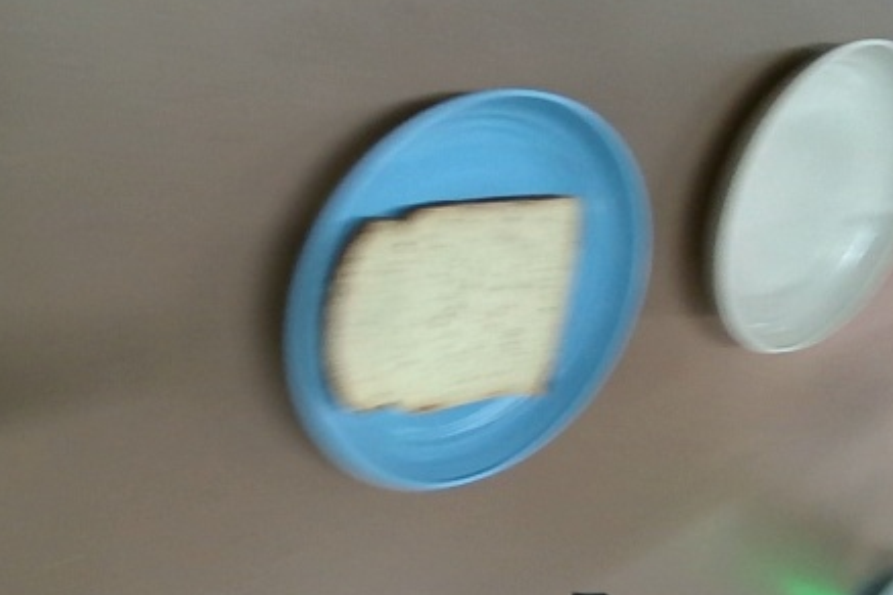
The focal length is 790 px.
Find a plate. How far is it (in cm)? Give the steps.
Pixel: (503, 142)
Edges: (336, 463), (597, 115)
Size in pixels = sqrt((597 - 336)**2 + (463 - 115)**2) = 435 px
Real size ~ 20.3 cm
Distance from the camera = focal length * real size / size in pixels = 790 * 20.3 / 435 = 36.9 cm
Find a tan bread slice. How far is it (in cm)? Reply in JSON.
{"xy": [450, 295], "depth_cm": 37.2}
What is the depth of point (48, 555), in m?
0.332
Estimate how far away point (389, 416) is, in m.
0.386
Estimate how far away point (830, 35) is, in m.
0.472
